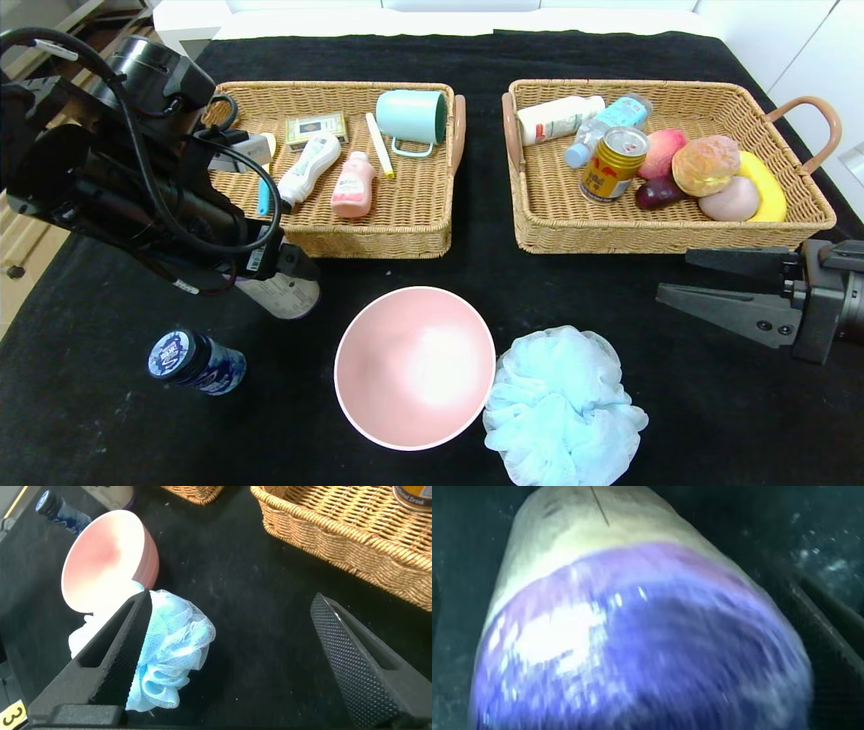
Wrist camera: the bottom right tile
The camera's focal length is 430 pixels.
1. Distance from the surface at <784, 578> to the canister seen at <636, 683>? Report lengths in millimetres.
Approx. 58 millimetres
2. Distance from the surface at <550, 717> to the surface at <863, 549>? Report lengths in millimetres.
Approx. 180 millimetres
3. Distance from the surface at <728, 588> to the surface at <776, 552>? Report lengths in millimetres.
Approx. 136 millimetres
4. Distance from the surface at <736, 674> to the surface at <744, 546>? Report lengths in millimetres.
Approx. 128 millimetres
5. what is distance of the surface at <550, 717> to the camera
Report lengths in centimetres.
Approx. 7.2 centimetres
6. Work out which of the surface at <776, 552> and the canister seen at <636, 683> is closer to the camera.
The canister seen at <636, 683>
